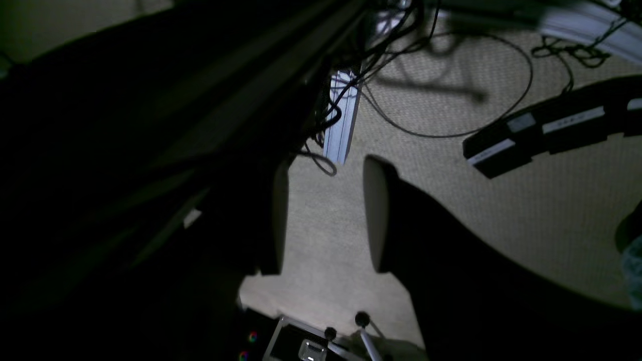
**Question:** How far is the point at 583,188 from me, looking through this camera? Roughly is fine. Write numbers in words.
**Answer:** Sixty-three centimetres

